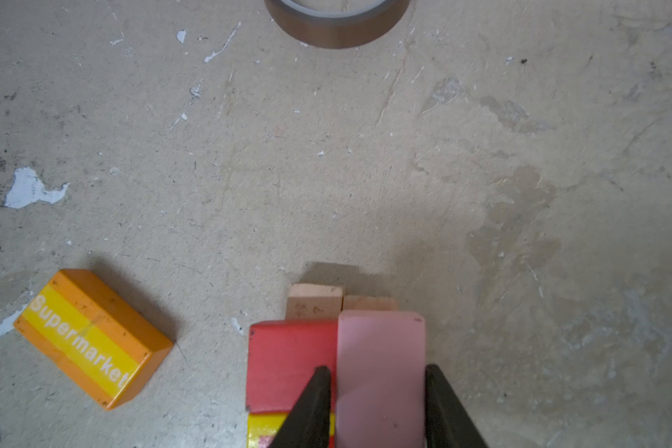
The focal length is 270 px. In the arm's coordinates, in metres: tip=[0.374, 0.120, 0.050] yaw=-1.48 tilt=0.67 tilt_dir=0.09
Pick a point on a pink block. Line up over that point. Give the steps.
Pink block: at (380, 376)
Where the gripper would land: (372, 383)
Error right in the picture ≈ 0.003 m
Error up in the picture ≈ 0.007 m
Picture right, in the arm's axes = (cos(yaw), sin(yaw)) = (cos(-1.48), sin(-1.48)) = (0.091, -0.996)
Picture up, in the arm's axes = (-sin(yaw), cos(yaw)) = (0.996, 0.091)
Move = error right * picture right + error up * picture up = 0.003 * (0.091, -0.996) + 0.007 * (0.996, 0.091) = (0.007, -0.002) m
New position = tip + move = (0.374, 0.120) + (0.007, -0.002) = (0.381, 0.118) m
Length of the move = sqrt(0.007^2 + (-0.002)^2) = 0.007 m
Lined up to begin with (within 0.02 m)? 0.007 < 0.02, so yes
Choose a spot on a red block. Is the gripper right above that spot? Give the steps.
Red block: at (289, 364)
Where the gripper would land: (372, 383)
Error right in the picture ≈ -0.032 m
Error up in the picture ≈ 0.003 m
Picture right, in the arm's axes = (cos(yaw), sin(yaw)) = (cos(-1.48), sin(-1.48)) = (0.091, -0.996)
Picture up, in the arm's axes = (-sin(yaw), cos(yaw)) = (0.996, 0.091)
Move = error right * picture right + error up * picture up = -0.032 * (0.091, -0.996) + 0.003 * (0.996, 0.091) = (0.000, 0.032) m
New position = tip + move = (0.374, 0.120) + (0.000, 0.032) = (0.374, 0.152) m
Length of the move = sqrt(0.000^2 + 0.032^2) = 0.032 m
Lined up (within 0.02 m)? 0.032 >= 0.02, so no
